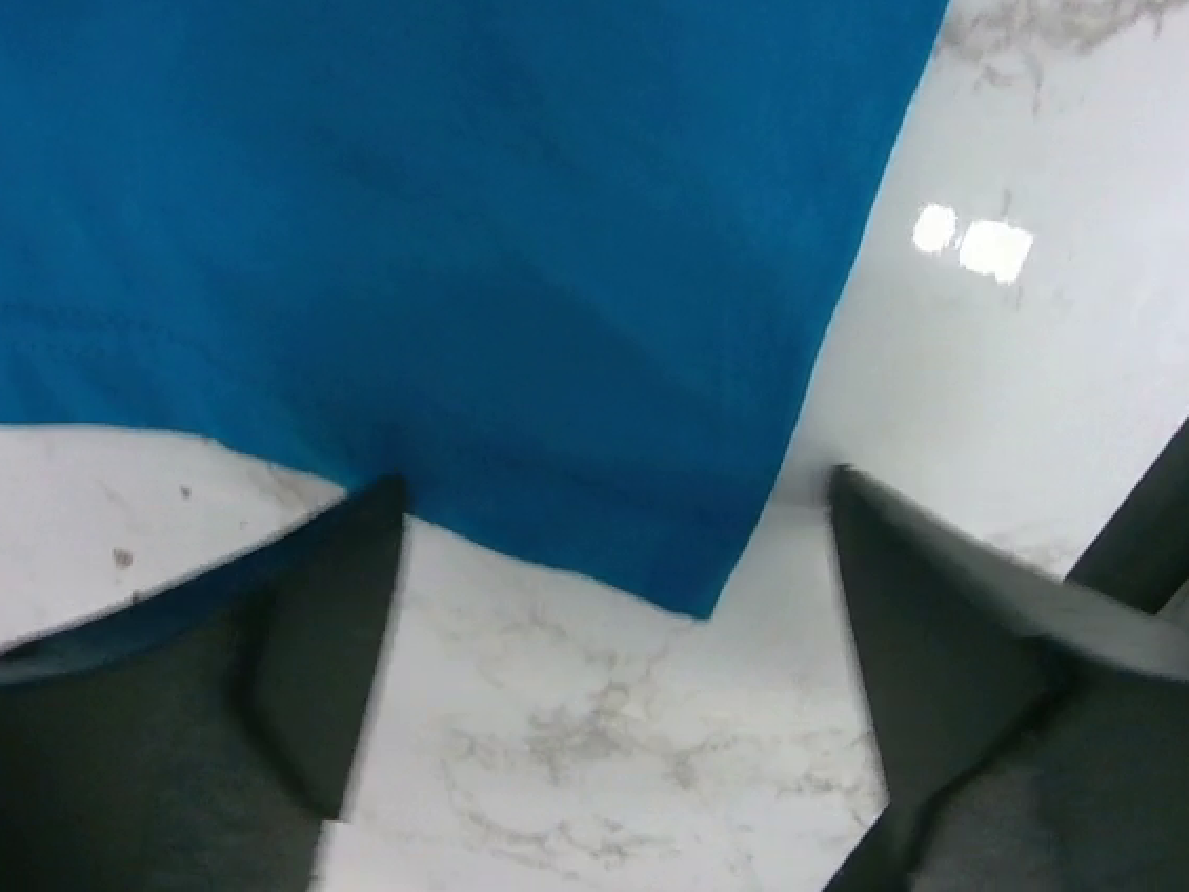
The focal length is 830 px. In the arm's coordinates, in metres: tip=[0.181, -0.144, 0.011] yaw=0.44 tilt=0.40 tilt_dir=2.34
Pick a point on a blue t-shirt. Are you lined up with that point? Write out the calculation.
Blue t-shirt: pixel (466, 188)
Spot straight below the gripper: (617, 482)
Gap right in the picture ≈ -0.023 m
Gap up in the picture ≈ 0.055 m
Picture right, in the arm's axes = (cos(yaw), sin(yaw)) = (cos(0.44), sin(0.44)) = (0.905, 0.426)
Picture up, in the arm's axes = (-sin(yaw), cos(yaw)) = (-0.426, 0.905)
Move = gap right · picture right + gap up · picture up = -0.023 · (0.905, 0.426) + 0.055 · (-0.426, 0.905) = (-0.044, 0.040) m
Target = tip + move = (0.181, -0.144) + (-0.044, 0.040) = (0.137, -0.104) m
Length of the move = √((-0.044)² + 0.040²) = 0.059 m
Lined up (within 0.02 m)? 0.059 ≥ 0.02, so no
